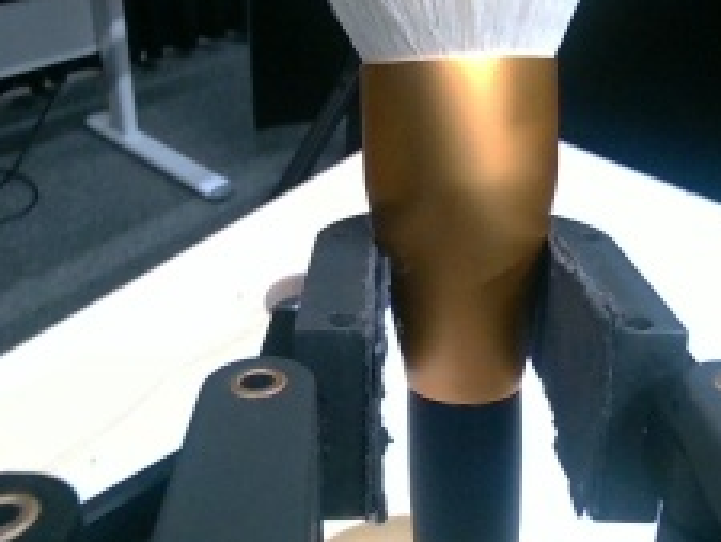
1. Say the depth of point [40, 165].
A: 245.5 centimetres B: 345.1 centimetres C: 124.3 centimetres D: 174.7 centimetres
D
2. Say the depth of point [222, 133].
A: 192.7 centimetres B: 293.6 centimetres C: 126.5 centimetres
A
3. Say the depth of point [177, 267].
A: 42.5 centimetres B: 20.1 centimetres
A
4. Say the depth of point [40, 405].
A: 34.0 centimetres B: 52.3 centimetres C: 80.5 centimetres D: 123.9 centimetres
A
5. Say the depth of point [197, 299].
A: 17.8 centimetres B: 11.8 centimetres C: 26.7 centimetres D: 40.3 centimetres
D
6. Say the depth of point [213, 277].
A: 94.5 centimetres B: 42.1 centimetres C: 63.1 centimetres D: 28.1 centimetres
B
7. distance camera point [62, 139]
A: 184.1 centimetres B: 380.1 centimetres
A
